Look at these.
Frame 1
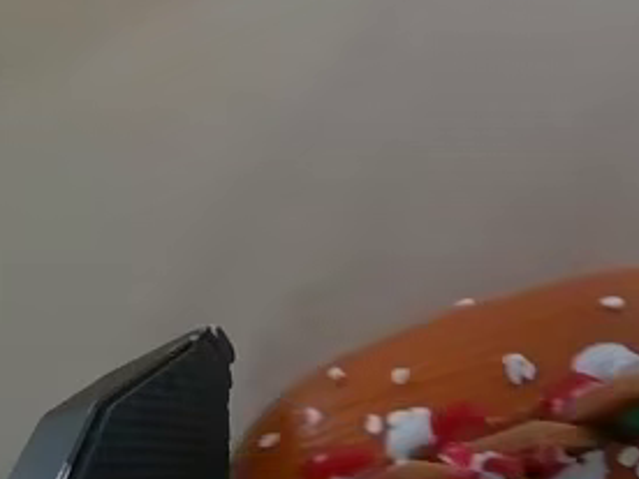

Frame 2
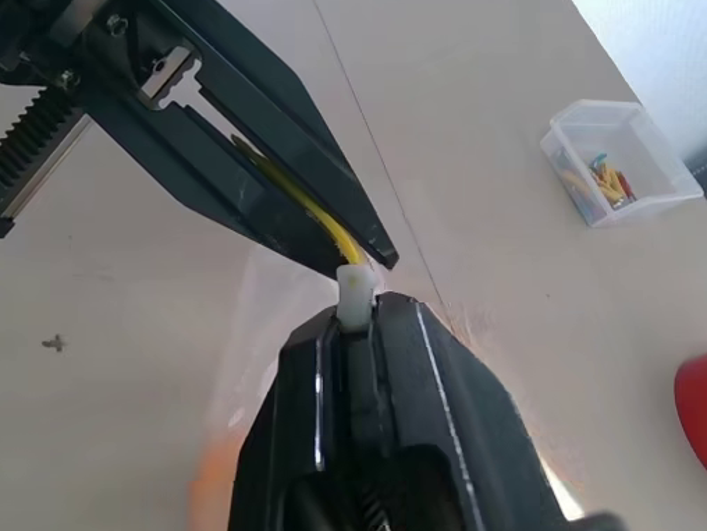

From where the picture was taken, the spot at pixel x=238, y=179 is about 11 centimetres away.
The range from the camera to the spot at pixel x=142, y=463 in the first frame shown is 8 centimetres.
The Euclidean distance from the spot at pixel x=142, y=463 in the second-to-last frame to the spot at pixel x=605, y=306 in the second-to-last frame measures 6 centimetres.
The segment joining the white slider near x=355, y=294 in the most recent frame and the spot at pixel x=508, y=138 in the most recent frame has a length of 45 centimetres.
